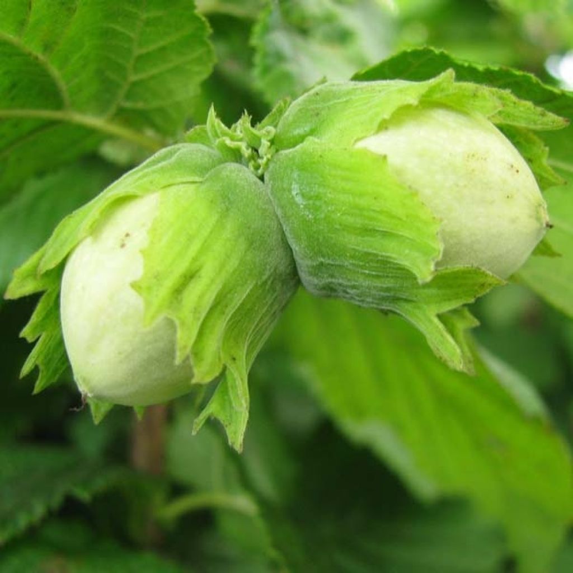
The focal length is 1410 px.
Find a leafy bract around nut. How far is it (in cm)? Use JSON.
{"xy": [163, 285], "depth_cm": 13.2}
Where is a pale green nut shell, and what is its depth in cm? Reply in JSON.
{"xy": [118, 315], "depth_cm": 13.2}
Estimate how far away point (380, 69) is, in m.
0.153
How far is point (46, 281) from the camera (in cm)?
14.2
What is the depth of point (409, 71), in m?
0.153
